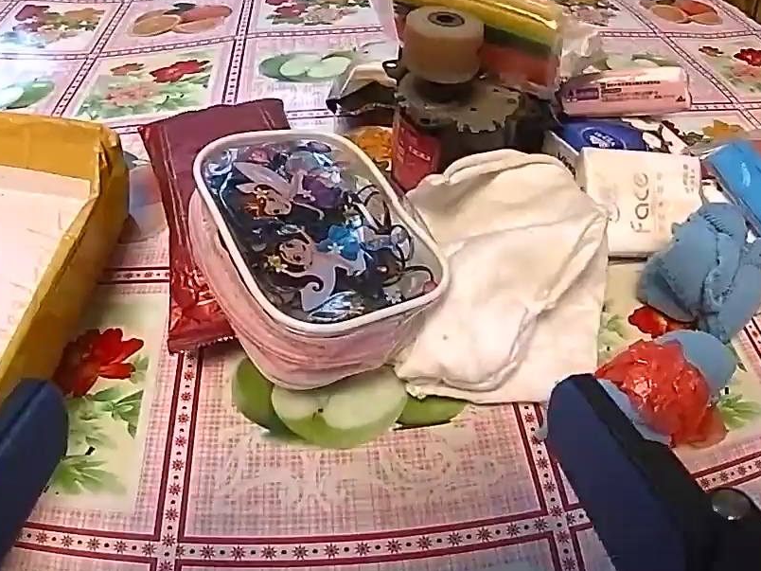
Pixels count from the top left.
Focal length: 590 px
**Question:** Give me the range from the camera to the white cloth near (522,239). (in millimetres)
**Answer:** 200 millimetres

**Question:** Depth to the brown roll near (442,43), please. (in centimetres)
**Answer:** 21.9 centimetres

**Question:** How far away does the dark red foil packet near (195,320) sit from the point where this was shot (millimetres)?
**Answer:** 213 millimetres

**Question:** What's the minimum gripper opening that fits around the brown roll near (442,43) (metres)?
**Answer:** 0.031 metres

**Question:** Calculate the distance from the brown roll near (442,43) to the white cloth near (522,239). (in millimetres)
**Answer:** 82 millimetres

